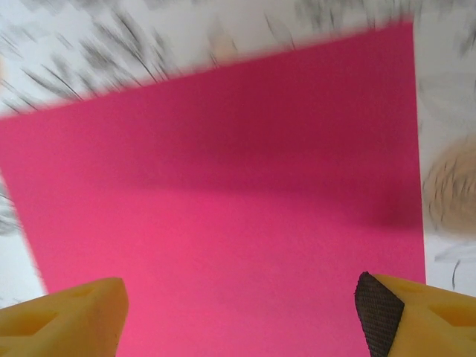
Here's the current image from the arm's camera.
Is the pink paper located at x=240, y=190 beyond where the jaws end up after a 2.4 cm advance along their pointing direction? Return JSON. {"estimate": true}
